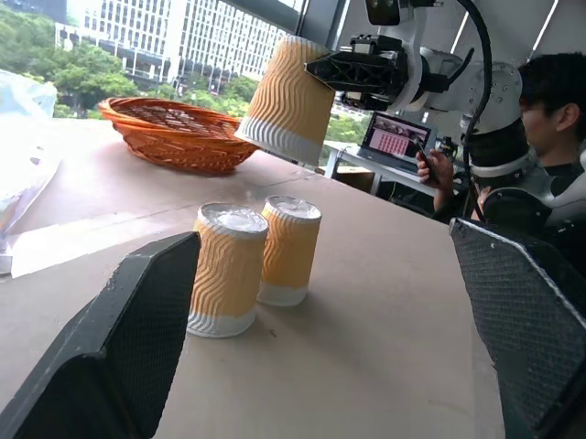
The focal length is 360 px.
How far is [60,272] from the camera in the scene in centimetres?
27.9

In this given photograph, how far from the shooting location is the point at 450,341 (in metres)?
0.341

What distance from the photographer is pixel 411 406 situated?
0.255 metres

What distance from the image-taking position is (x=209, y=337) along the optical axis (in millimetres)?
263

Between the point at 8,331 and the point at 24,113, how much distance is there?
0.352m

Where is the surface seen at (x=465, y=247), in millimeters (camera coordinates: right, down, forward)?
(45, 7, 94)

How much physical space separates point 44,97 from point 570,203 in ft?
2.139

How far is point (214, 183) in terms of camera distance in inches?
22.12

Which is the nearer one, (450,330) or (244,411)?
(244,411)

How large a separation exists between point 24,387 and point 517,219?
1.524 feet

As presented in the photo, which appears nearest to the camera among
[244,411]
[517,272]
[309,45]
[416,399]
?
[517,272]

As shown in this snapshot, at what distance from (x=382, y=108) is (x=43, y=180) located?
35.7 cm

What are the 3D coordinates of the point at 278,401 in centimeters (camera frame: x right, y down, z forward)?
(-0.9, 11.5, 22.9)

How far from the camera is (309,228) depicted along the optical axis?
31.7cm

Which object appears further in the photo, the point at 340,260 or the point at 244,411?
the point at 340,260

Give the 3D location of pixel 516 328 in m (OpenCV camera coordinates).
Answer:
(0.045, 0.022, 0.072)

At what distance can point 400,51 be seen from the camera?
33.4 cm

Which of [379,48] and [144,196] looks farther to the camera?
[144,196]

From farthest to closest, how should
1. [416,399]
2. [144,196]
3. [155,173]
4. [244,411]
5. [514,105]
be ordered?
[155,173]
[144,196]
[514,105]
[416,399]
[244,411]

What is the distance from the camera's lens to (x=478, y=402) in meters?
0.273

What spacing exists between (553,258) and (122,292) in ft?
0.265

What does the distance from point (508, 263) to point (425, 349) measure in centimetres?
27.7

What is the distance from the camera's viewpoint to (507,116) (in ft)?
1.248
